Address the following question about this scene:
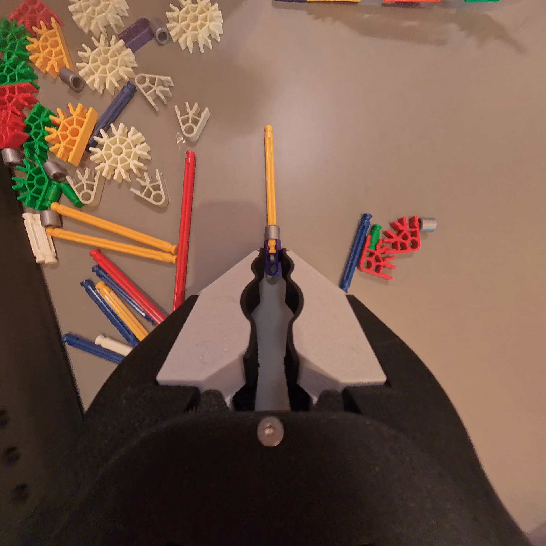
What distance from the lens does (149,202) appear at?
0.16 metres

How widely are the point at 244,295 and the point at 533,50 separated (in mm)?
264

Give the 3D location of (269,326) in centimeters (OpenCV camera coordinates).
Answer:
(-0.2, 3.6, 15.4)

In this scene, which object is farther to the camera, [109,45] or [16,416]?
[109,45]

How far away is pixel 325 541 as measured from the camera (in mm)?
36

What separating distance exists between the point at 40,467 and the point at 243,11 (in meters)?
0.32

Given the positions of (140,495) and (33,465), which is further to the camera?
(33,465)

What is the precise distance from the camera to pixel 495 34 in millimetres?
161

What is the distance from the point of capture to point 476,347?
0.15m

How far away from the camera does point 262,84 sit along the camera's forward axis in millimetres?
160

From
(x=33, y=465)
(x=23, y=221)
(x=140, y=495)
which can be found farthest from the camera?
(x=23, y=221)

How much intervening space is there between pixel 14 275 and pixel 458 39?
13.17 inches

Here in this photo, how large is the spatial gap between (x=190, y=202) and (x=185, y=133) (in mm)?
48

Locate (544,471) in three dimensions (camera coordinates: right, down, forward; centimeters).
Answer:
(17.6, 12.8, 14.8)

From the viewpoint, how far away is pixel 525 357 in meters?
0.15

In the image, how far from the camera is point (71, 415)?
142mm

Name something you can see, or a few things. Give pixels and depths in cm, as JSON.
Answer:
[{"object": "blue rod", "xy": [354, 251], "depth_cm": 15.1}, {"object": "small purple connector", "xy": [272, 261], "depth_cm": 14.8}, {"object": "yellow rod", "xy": [269, 177], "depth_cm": 15.3}, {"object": "grey spacer", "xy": [272, 232], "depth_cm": 14.7}]

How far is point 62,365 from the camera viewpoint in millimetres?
146
